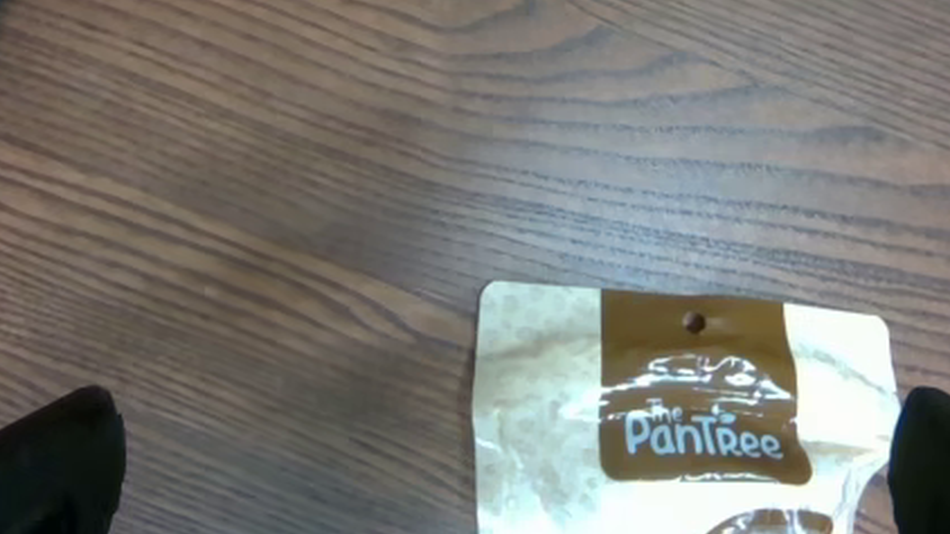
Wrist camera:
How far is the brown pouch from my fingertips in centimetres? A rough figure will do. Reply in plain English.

Distance from the fingertips to the brown pouch: 17 cm.

